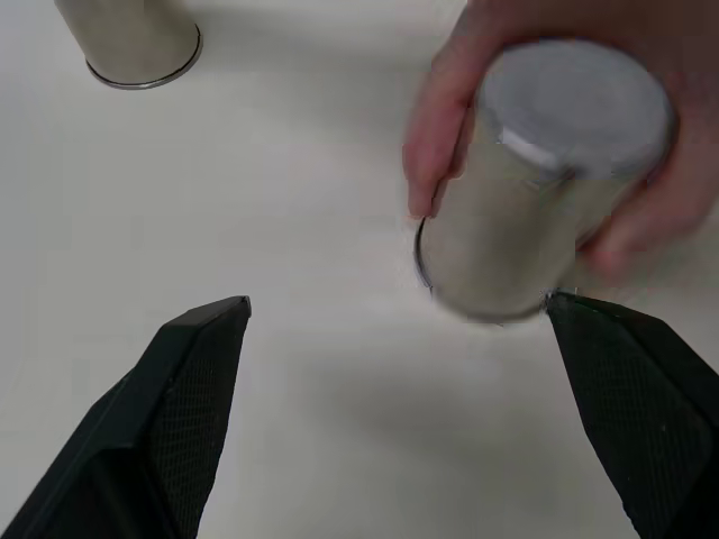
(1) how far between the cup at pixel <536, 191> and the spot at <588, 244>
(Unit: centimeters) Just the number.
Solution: 3.6
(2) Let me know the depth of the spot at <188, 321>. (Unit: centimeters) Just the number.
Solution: 7.9
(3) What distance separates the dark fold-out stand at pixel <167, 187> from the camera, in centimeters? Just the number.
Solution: Not found
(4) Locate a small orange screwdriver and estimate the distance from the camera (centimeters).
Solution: Small orange screwdriver not visible
